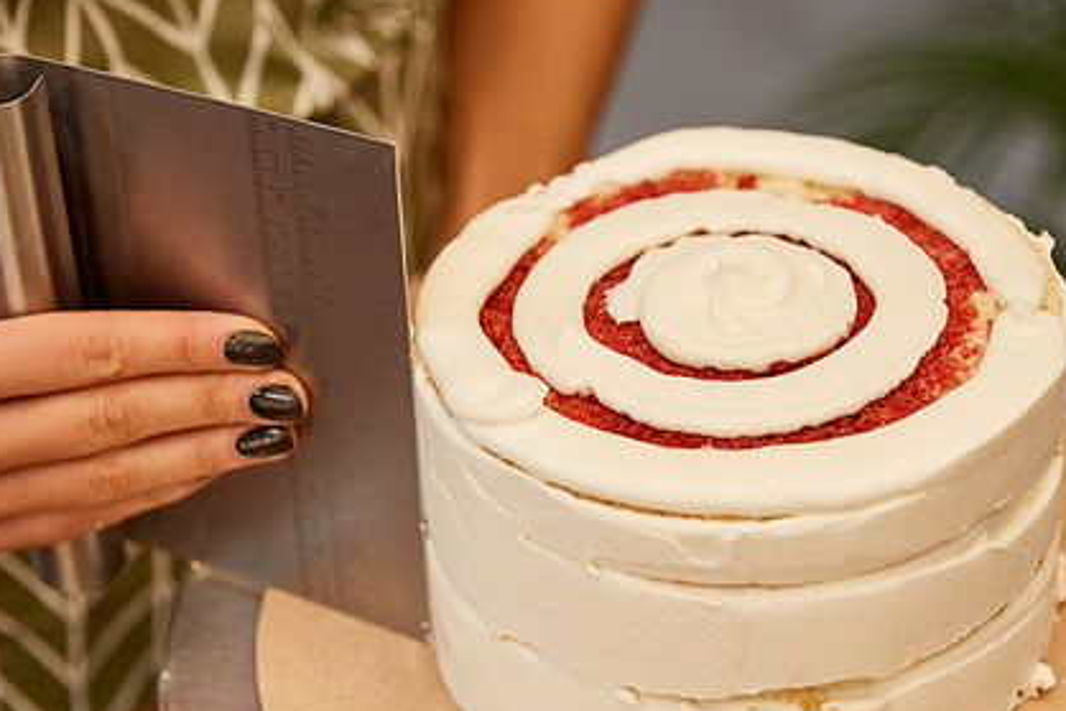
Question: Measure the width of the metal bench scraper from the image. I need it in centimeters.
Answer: 13.4

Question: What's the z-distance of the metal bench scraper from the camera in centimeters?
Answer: 77.7

